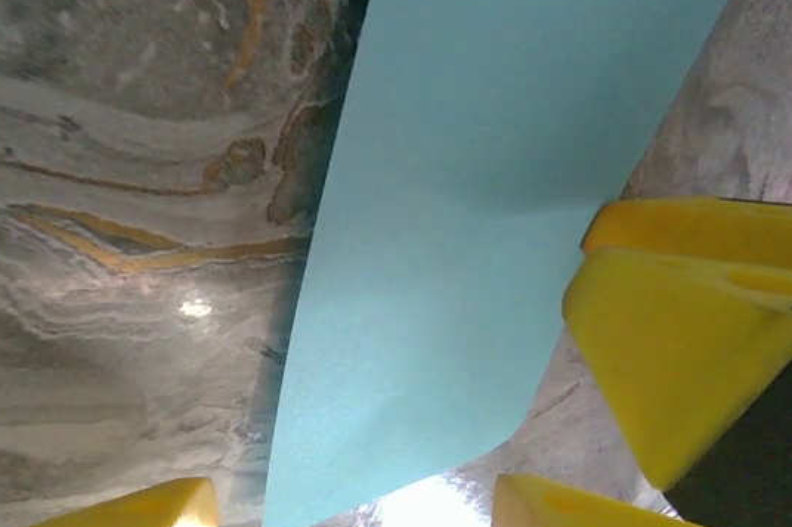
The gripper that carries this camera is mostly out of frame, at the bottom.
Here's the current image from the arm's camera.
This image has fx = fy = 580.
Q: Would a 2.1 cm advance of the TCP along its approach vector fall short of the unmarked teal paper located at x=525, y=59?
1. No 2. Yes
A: 2.
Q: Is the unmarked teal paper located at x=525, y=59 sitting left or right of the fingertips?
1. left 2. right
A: 2.
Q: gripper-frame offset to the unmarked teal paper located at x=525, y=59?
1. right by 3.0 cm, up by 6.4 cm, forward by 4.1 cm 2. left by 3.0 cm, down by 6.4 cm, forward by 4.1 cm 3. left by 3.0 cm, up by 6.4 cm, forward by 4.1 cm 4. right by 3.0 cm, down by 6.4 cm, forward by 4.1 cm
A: 1.
